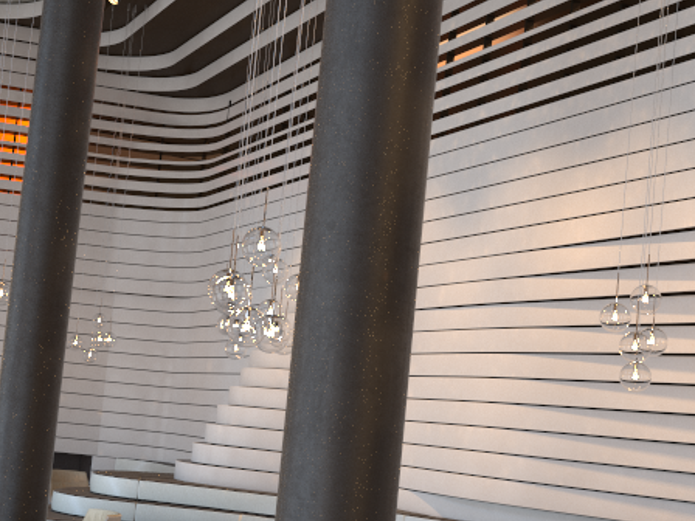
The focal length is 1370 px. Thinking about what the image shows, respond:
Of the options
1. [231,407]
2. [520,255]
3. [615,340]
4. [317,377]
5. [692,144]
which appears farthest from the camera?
[231,407]

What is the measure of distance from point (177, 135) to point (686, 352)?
9597 millimetres

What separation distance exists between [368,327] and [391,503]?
54 centimetres

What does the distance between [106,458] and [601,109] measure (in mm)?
9026

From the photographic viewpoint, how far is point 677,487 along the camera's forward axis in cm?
866

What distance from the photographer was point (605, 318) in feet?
24.8

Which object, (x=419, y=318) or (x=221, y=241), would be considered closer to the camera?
(x=419, y=318)

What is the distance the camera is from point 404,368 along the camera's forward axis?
4225 millimetres

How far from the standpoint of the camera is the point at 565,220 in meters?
9.36

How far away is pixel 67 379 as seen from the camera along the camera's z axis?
16.3m

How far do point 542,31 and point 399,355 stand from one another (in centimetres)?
632

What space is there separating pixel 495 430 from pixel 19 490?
3.54m

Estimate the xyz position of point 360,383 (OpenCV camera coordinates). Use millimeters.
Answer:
(39, 373, 4120)

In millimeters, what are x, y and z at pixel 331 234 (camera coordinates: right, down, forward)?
(-51, -77, 4198)

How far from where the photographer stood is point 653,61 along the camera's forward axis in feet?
28.7

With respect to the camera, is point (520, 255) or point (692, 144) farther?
point (520, 255)

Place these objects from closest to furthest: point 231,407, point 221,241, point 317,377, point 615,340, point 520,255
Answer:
point 317,377
point 615,340
point 520,255
point 231,407
point 221,241

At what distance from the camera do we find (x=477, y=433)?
10017 millimetres

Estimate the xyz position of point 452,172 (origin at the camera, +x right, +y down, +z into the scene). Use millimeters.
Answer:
(829, -692, 10947)

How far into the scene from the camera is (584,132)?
931cm

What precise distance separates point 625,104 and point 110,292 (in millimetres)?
9066

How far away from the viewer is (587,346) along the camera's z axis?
9.15 metres

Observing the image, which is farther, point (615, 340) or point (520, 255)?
point (520, 255)
